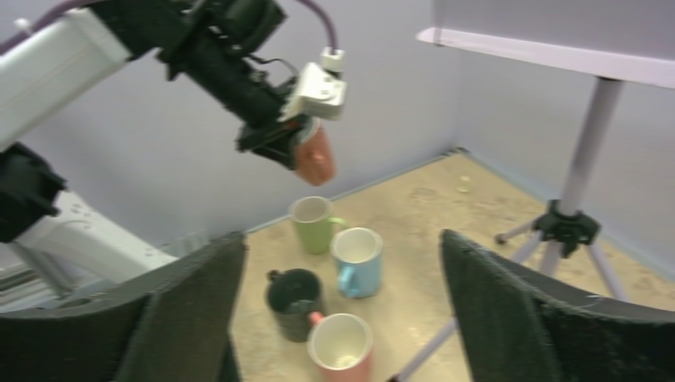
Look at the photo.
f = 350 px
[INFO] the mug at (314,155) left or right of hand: left
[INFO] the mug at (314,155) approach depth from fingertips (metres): 0.298
